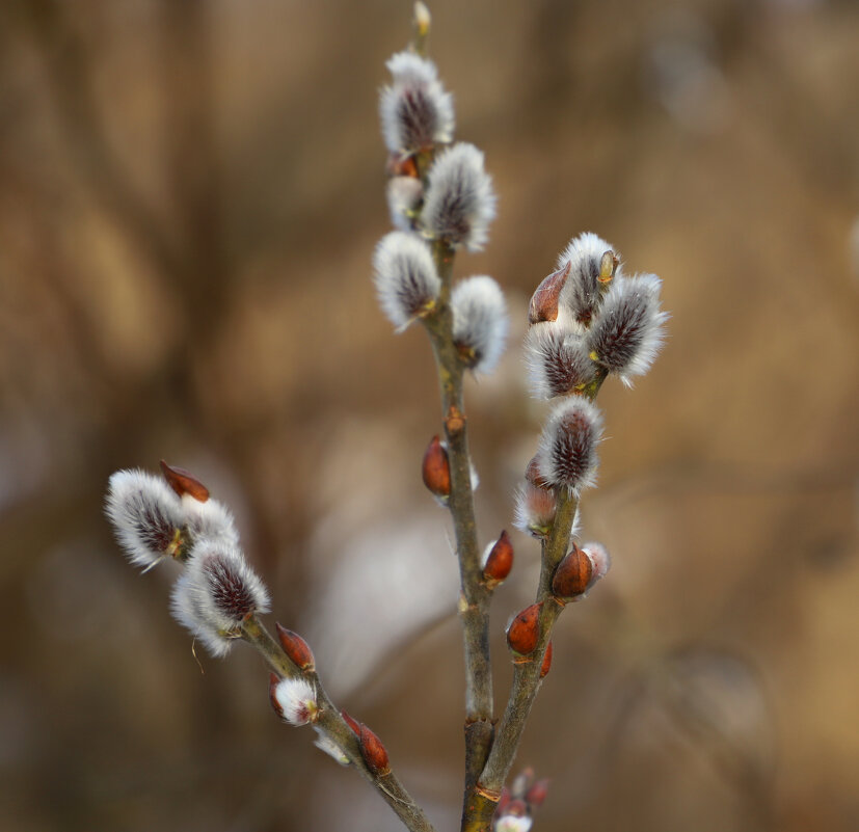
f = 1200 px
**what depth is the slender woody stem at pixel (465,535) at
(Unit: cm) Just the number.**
19.6

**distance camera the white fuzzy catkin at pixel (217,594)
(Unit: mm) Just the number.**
186

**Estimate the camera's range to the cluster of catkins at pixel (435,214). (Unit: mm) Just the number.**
187

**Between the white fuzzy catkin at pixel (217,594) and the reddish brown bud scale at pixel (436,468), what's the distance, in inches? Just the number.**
1.6

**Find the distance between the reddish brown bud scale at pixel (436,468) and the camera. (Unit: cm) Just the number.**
19.4

